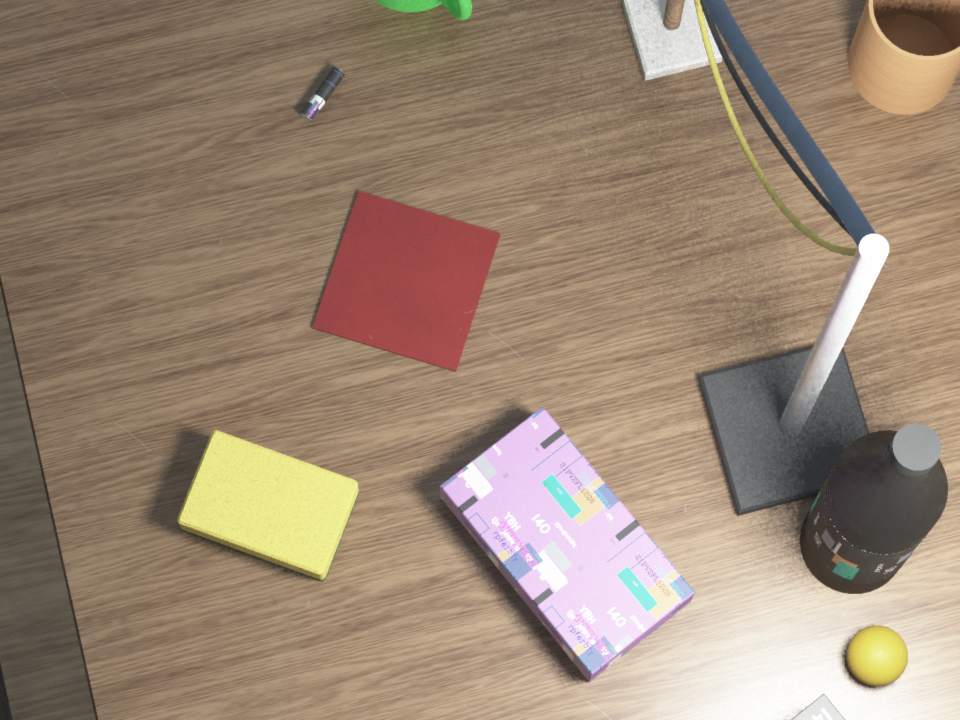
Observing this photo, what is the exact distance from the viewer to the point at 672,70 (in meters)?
2.11

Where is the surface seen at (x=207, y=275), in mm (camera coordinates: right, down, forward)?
(-200, -62, 2082)

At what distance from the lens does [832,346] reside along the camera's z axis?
179.7 centimetres

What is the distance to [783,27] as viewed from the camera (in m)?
2.13

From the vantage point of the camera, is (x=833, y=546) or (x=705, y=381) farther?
(x=705, y=381)

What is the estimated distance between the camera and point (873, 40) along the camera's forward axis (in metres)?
2.03

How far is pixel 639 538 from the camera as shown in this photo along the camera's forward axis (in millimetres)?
1991

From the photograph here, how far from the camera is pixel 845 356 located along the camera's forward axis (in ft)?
6.74

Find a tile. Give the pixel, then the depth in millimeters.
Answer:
(406, 281), 2078 millimeters

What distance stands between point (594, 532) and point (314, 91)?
0.40m

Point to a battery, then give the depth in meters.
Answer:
(322, 94), 2.107 meters

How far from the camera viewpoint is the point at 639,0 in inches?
83.56

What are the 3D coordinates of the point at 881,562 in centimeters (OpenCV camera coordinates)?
(27.0, 13.6, 190.6)

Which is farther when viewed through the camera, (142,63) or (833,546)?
(142,63)

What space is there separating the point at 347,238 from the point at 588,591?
1.057ft

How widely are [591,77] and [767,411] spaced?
11.38 inches

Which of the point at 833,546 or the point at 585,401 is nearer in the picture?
the point at 833,546

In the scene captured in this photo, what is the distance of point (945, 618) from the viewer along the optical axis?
2019 millimetres

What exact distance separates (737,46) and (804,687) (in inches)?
18.26
